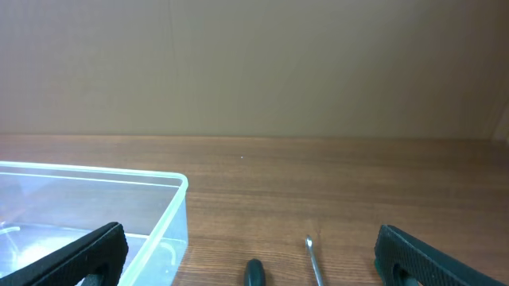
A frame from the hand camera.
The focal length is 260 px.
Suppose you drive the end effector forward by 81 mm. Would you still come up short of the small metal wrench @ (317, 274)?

yes

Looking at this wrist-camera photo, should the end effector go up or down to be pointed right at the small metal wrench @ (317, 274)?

To point right at the small metal wrench @ (317, 274), the image-frame shift for the gripper is down.

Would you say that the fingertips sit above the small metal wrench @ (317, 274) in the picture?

Yes.

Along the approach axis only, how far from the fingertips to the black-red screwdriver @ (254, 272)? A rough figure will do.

For the fingertips to be even with the black-red screwdriver @ (254, 272), the arm must advance 127 mm.

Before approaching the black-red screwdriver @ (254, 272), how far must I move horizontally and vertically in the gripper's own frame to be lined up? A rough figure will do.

To center the black-red screwdriver @ (254, 272) on the tool axis, the gripper moves 2 mm to the right and 179 mm down.

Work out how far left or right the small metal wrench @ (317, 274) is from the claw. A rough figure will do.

To be in line with the small metal wrench @ (317, 274), the fingertips should slide 73 mm to the right.

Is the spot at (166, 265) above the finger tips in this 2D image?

No.

